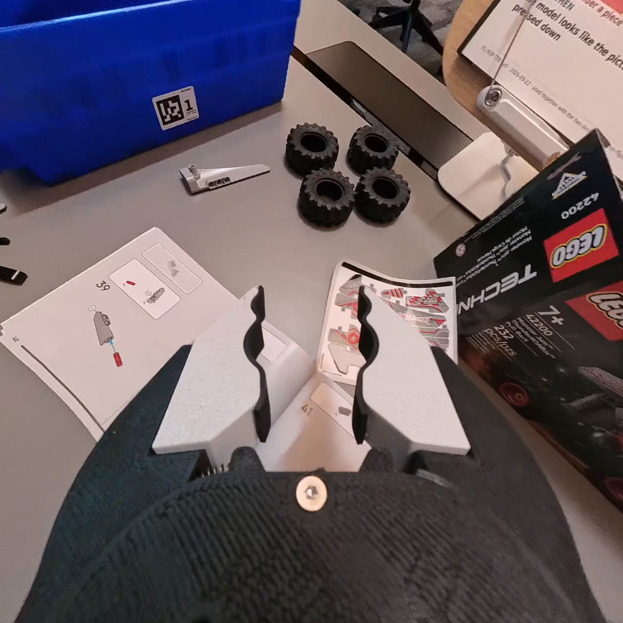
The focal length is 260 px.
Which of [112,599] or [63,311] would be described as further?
[63,311]

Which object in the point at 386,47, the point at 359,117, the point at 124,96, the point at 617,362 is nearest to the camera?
the point at 617,362

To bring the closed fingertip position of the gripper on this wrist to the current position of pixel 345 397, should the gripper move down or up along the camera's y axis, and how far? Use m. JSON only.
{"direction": "down", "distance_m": 0.081}

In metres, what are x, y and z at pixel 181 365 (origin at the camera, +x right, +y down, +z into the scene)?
(-0.041, 0.017, 0.083)

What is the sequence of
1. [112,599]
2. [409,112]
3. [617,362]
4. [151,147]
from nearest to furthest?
[112,599] < [617,362] < [151,147] < [409,112]

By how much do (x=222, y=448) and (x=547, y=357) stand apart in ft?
0.688

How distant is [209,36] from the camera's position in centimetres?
21.5

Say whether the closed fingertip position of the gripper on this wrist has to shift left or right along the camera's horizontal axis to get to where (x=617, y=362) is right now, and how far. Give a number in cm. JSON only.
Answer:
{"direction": "right", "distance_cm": 16.9}

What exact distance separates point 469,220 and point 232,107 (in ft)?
0.966

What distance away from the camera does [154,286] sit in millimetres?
212

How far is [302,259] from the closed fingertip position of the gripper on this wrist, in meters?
0.101

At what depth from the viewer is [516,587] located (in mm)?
39

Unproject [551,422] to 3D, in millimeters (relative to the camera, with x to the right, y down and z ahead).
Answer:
(188, 87, 205)

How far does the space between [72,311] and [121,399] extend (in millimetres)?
80

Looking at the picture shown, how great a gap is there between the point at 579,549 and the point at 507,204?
26.4cm

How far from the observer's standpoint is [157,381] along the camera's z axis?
0.077 m

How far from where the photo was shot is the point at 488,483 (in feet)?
0.180

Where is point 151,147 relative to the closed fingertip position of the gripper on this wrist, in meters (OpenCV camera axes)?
(-0.159, -0.149, 0.107)

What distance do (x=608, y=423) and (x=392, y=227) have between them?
8.82 inches

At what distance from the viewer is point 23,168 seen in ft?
0.758

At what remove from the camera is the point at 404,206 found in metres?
0.268

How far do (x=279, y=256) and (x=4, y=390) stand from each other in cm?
21.4

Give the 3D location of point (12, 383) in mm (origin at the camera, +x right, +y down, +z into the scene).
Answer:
(-198, 48, 174)

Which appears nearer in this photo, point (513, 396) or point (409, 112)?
point (513, 396)

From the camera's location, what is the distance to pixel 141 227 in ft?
0.757

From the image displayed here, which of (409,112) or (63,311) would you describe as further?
(409,112)

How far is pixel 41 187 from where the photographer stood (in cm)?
22.8
